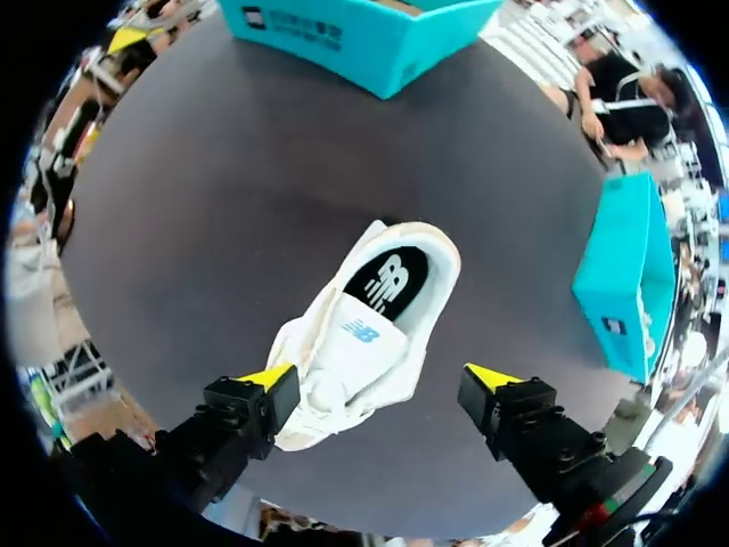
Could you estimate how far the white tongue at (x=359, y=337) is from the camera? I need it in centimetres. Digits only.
17.4

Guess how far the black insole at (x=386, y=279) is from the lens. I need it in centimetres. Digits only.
22.5

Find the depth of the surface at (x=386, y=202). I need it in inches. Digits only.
10.3

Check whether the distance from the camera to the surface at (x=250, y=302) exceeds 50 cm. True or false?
False.

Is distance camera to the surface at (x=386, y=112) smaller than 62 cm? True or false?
True.

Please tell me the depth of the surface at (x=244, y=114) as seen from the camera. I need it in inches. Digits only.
8.8

